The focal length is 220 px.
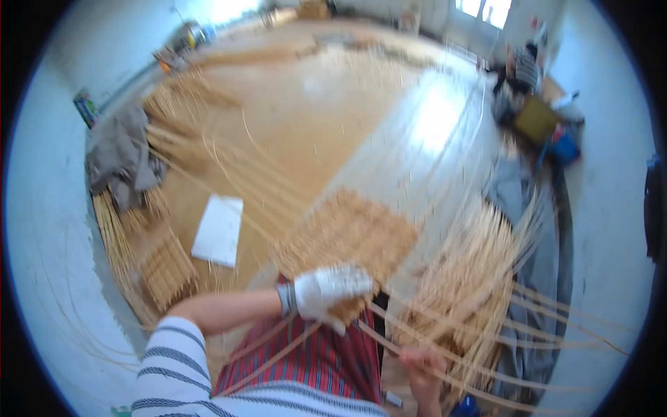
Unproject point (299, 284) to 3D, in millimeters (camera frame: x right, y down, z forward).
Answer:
(-70, 153, 409)

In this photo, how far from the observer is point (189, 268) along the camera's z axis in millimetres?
768

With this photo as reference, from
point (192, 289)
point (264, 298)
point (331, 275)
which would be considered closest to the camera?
point (264, 298)

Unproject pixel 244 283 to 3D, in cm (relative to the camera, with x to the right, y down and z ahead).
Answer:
(-40.2, 33.7, 85.4)

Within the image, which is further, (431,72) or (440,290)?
(431,72)

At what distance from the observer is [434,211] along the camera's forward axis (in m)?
1.06

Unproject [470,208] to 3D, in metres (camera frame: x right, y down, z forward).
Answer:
(0.789, 0.000, 1.063)

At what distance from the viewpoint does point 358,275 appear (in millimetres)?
417

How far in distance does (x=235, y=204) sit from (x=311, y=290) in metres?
0.82

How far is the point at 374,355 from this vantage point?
1.257 ft

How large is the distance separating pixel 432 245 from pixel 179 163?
1.54 metres

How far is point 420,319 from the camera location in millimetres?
733

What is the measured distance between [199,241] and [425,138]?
1.54 metres

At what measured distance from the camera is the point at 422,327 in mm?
695

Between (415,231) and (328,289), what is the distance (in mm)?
238

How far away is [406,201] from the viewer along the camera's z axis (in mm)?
1075

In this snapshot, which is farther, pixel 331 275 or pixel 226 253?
pixel 226 253

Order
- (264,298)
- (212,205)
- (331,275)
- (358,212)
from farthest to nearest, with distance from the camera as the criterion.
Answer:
(212,205)
(358,212)
(331,275)
(264,298)

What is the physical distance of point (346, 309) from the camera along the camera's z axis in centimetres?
39.4

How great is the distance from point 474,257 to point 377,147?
0.82 metres

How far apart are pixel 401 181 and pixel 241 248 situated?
891 millimetres

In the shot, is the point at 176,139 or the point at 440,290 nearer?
the point at 440,290

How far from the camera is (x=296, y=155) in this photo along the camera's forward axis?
3.873ft
